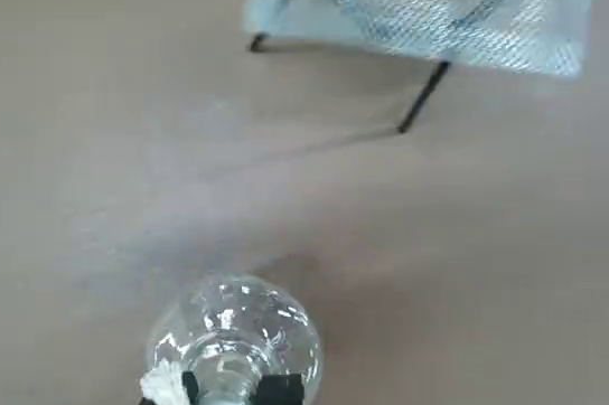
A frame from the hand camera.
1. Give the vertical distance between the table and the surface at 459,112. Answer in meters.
0.000
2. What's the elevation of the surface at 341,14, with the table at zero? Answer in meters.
0.127
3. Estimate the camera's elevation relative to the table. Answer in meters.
0.305
